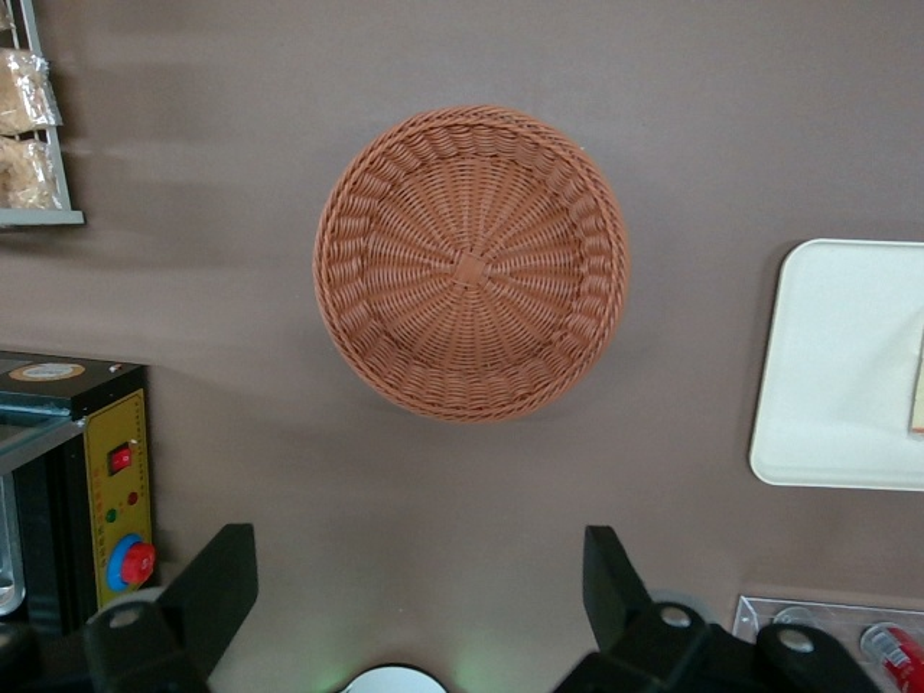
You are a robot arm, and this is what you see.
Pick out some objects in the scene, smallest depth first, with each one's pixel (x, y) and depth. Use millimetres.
1. black and yellow oven: [75, 506], 528 mm
2. round brown wicker basket: [472, 263], 560 mm
3. white rectangular tray: [836, 399], 591 mm

